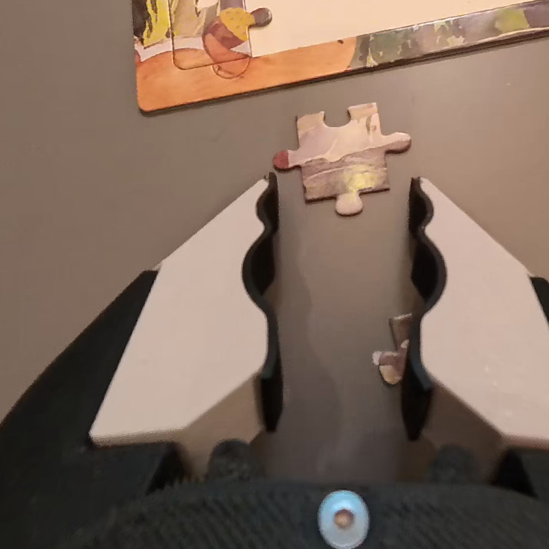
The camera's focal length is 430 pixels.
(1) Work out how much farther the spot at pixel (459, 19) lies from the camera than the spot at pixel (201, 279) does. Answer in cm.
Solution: Approx. 5.0 cm.
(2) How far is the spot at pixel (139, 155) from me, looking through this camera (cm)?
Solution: Approx. 17.4 cm.
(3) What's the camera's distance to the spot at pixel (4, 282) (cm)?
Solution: Approx. 18.3 cm.
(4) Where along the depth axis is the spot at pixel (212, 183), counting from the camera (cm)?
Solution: Approx. 16.6 cm.
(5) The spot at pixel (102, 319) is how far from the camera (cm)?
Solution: Approx. 8.9 cm.
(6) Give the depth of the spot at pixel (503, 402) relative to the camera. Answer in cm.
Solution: Approx. 6.5 cm.
